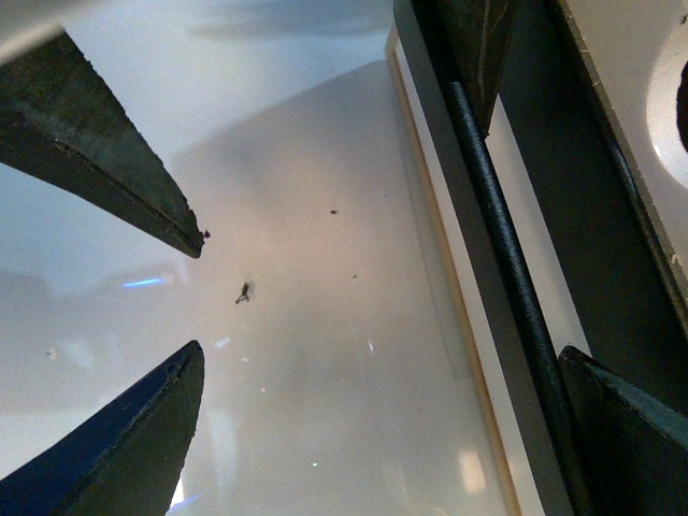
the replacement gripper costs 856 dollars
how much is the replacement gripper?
856 dollars
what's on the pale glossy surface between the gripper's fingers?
a few small dark specks
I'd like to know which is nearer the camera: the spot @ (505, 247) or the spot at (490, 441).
spot @ (505, 247)
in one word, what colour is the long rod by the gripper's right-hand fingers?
black
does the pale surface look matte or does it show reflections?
it shows shiny reflections
